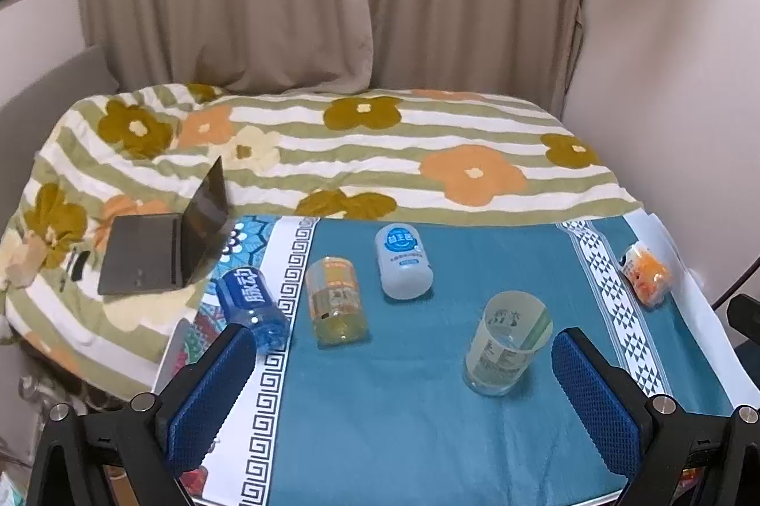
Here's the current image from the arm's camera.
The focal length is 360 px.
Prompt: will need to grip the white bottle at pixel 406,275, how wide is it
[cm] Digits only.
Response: 5.5

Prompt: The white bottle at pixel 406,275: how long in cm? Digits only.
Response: 9.0

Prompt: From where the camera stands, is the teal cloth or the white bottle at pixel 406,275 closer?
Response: teal cloth

